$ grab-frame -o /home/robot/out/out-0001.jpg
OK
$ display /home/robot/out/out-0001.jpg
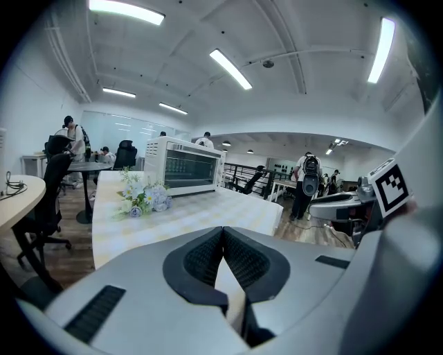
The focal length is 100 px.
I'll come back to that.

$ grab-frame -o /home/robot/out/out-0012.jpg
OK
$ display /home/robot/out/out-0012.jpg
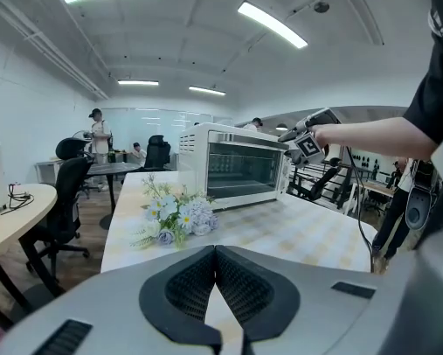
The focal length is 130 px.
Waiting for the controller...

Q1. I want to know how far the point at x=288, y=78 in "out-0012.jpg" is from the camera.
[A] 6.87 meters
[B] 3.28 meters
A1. [B] 3.28 meters

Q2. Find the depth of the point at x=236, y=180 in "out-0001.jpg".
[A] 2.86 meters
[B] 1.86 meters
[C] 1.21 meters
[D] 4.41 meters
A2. [A] 2.86 meters

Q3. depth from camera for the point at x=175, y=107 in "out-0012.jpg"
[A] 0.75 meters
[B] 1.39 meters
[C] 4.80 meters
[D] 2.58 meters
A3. [C] 4.80 meters

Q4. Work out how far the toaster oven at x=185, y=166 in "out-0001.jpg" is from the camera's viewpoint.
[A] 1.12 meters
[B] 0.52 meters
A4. [B] 0.52 meters

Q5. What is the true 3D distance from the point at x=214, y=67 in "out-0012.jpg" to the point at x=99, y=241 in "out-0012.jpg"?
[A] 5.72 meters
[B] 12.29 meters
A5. [A] 5.72 meters

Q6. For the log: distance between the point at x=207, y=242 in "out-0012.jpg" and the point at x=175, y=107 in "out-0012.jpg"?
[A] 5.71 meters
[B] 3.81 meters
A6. [A] 5.71 meters

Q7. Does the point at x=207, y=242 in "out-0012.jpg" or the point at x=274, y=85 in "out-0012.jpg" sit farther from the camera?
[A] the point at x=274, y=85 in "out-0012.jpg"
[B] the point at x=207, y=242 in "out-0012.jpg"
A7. [A] the point at x=274, y=85 in "out-0012.jpg"

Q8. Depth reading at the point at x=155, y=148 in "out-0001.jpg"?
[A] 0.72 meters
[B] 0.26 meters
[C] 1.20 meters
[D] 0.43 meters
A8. [D] 0.43 meters

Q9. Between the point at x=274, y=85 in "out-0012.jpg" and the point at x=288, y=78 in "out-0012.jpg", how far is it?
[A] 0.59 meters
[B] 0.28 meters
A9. [A] 0.59 meters

